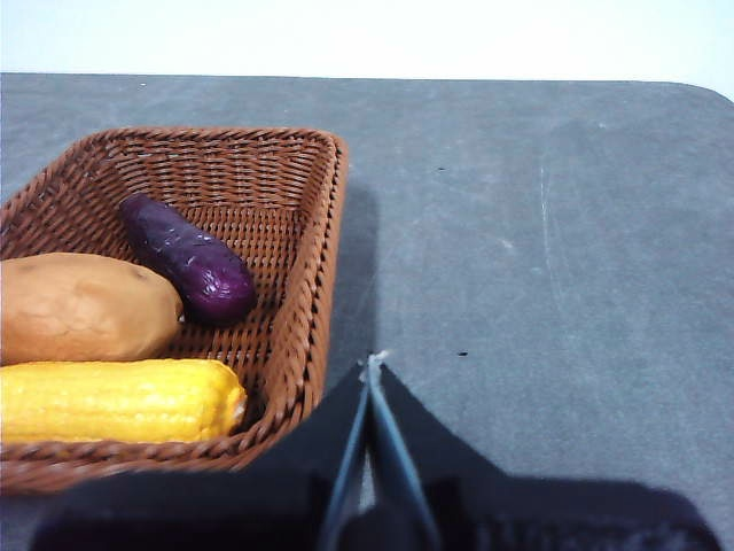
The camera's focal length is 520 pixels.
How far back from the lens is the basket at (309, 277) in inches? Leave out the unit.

10

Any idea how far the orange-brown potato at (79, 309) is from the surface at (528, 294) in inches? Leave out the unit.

10

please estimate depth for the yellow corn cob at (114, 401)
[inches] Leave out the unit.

8

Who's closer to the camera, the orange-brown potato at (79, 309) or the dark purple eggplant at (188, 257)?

orange-brown potato

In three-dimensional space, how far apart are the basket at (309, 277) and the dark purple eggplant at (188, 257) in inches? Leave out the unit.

3

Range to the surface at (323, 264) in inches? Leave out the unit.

10

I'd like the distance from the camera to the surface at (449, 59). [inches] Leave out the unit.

27

